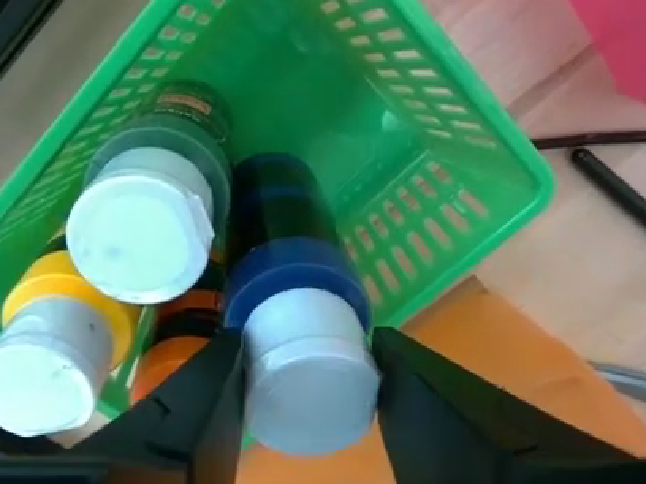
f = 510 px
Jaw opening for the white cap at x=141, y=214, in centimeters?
3 centimeters.
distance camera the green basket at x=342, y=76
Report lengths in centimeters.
18 centimeters.
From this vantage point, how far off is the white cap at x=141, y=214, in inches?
4 inches.
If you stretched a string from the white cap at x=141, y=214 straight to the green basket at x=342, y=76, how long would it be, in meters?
0.11 meters.
